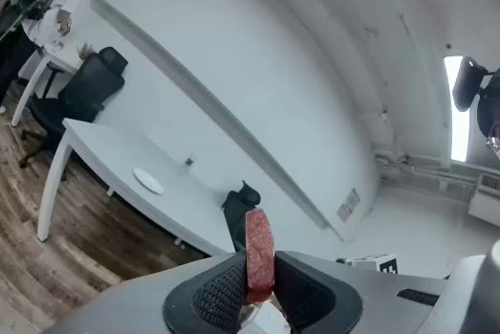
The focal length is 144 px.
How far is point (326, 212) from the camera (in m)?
2.058
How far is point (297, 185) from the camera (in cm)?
174.1
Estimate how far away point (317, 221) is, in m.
2.222
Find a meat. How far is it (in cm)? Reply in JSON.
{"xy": [258, 252], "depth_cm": 10.1}
